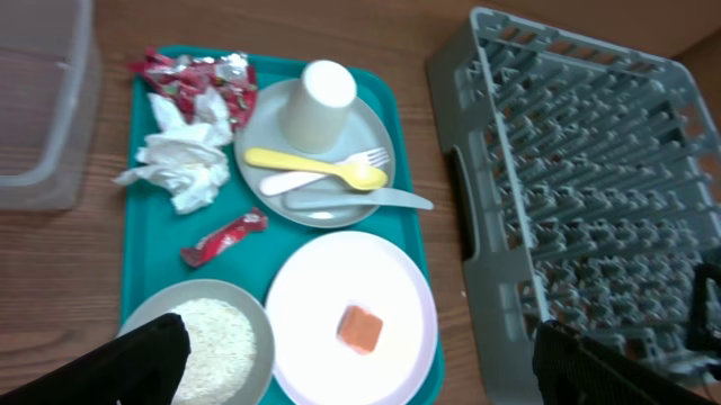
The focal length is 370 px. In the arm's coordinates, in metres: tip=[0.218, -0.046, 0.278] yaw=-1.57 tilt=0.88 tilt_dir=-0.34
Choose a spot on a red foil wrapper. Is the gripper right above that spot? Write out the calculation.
Red foil wrapper: at (251, 223)
Going straight down, the gripper lands at: (244, 336)
Gap right in the image ≈ -0.006 m
Gap up in the image ≈ 0.107 m
Image right, in the arm's axes = (cos(yaw), sin(yaw)) = (cos(-1.57), sin(-1.57)) = (0.001, -1.000)
Image up, in the arm's axes = (-sin(yaw), cos(yaw)) = (1.000, 0.001)
Move = gap right × image right + gap up × image up = -0.006 × (0.001, -1.000) + 0.107 × (1.000, 0.001) = (0.107, 0.006) m
New position = tip + move = (0.218, -0.046) + (0.107, 0.006) = (0.325, -0.040) m
Length of the move = √(0.107² + 0.006²) = 0.107 m
Lined up (within 0.02 m)? 0.107 ≥ 0.02, so no
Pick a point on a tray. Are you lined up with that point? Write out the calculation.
Tray: at (161, 232)
Going straight down, the gripper lands at: (244, 336)
Gap right in the image ≈ -0.086 m
Gap up in the image ≈ 0.091 m
Image right, in the arm's axes = (cos(yaw), sin(yaw)) = (cos(-1.57), sin(-1.57)) = (0.001, -1.000)
Image up, in the arm's axes = (-sin(yaw), cos(yaw)) = (1.000, 0.001)
Move = gap right × image right + gap up × image up = -0.086 × (0.001, -1.000) + 0.091 × (1.000, 0.001) = (0.091, 0.086) m
New position = tip + move = (0.218, -0.046) + (0.091, 0.086) = (0.309, 0.040) m
Length of the move = √(0.091² + 0.086²) = 0.125 m
Lined up (within 0.02 m)? 0.125 ≥ 0.02, so no
